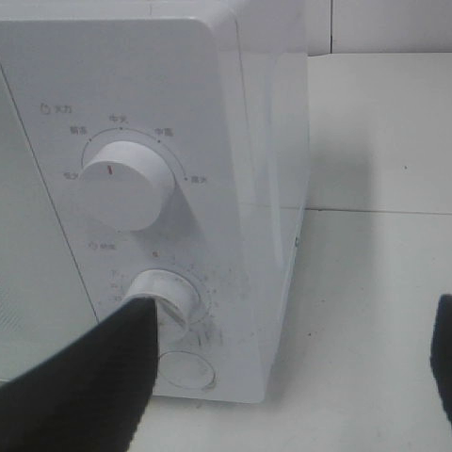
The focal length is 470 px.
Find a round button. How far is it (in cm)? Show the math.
Location: (124, 188)
Opposite edges: (102, 222), (147, 148)
Span in the image = √((147 − 102)² + (222 − 148)²) = 87 px
True span ≈ 3.9 cm
Depth = focal length × true span ÷ span in the image = 470 × 3.9 ÷ 87 = 21.1 cm
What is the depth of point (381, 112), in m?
0.740
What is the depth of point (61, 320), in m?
0.278
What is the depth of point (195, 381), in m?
0.293
